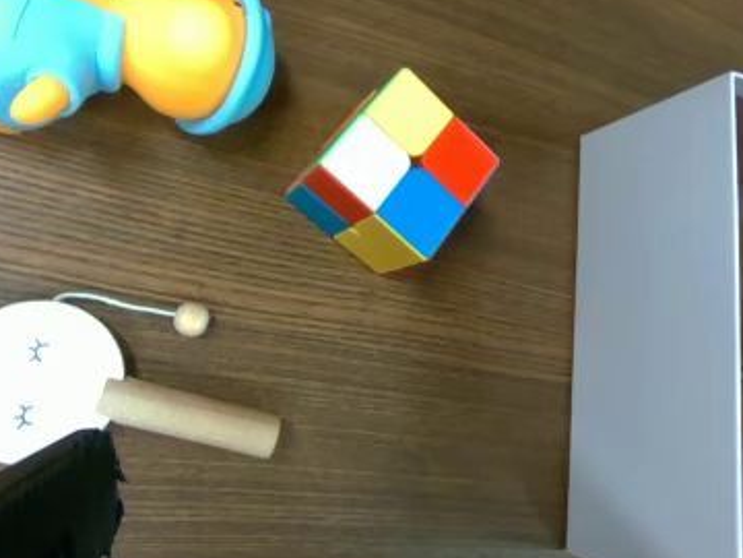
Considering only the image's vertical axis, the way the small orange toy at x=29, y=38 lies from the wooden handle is up.
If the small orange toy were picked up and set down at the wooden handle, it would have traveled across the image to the right.
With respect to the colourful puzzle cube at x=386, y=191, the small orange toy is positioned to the left in the frame.
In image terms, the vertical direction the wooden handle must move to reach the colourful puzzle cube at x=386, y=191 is up.
